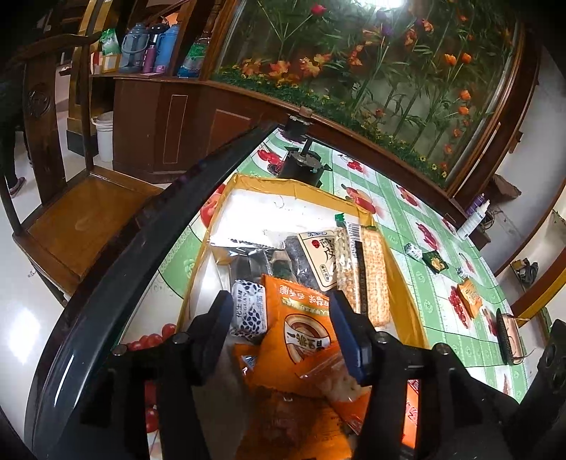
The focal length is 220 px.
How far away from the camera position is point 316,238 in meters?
0.203

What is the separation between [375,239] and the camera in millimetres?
186

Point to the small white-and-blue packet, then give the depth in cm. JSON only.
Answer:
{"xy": [249, 311], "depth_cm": 12.4}

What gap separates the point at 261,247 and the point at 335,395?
127 millimetres

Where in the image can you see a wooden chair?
[78, 212]

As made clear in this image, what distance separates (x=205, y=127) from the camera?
1.172 meters

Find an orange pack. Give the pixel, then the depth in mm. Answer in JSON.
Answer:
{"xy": [301, 339], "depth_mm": 123}

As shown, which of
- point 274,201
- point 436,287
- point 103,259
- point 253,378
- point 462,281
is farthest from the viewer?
point 462,281

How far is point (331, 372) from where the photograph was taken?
4.12 inches

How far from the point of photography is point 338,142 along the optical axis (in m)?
1.147

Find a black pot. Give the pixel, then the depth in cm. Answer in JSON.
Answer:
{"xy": [301, 166], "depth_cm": 28.1}

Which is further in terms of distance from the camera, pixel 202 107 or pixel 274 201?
pixel 202 107

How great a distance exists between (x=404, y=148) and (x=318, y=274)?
1.388 metres

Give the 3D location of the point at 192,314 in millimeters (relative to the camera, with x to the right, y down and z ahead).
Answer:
(-63, 55, 140)

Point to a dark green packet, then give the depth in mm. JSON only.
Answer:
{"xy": [436, 262], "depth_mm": 341}

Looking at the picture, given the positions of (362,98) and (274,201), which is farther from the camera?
(362,98)

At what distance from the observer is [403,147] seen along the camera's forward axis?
116.1 centimetres

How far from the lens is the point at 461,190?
1.250m

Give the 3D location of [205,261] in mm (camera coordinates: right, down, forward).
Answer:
(-62, 19, 170)

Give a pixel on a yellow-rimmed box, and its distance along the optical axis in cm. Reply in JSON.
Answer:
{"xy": [297, 186], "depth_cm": 25.0}

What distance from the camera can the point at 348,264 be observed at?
0.165 metres

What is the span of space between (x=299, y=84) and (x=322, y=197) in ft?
3.658

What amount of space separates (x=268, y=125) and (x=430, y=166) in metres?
1.263
